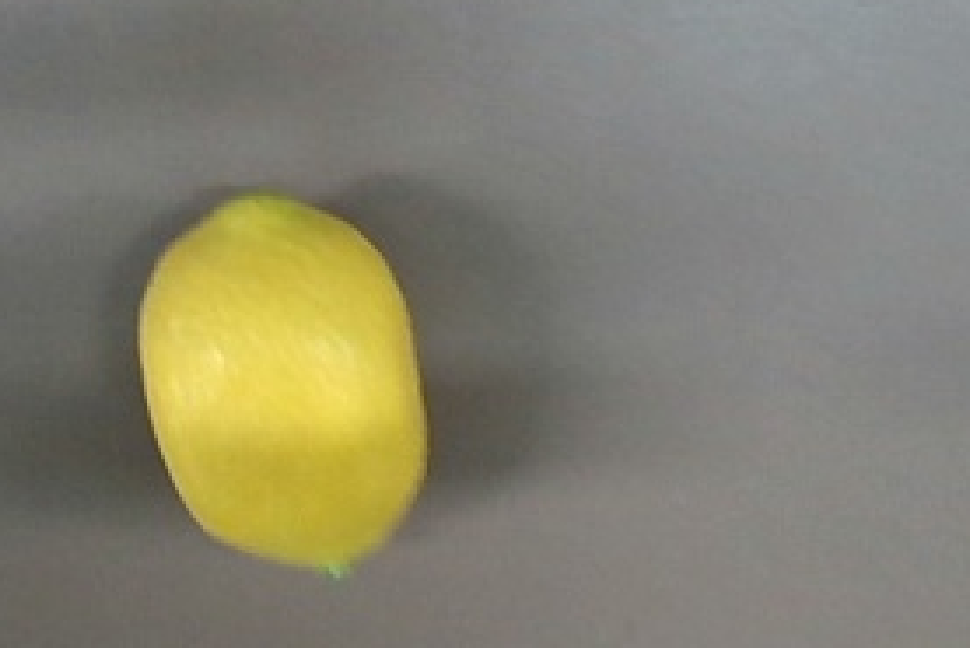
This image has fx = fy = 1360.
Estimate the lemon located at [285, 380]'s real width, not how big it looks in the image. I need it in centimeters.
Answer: 5.9 cm
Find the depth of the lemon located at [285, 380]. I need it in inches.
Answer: 11.1 in
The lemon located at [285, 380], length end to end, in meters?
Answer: 0.084 m
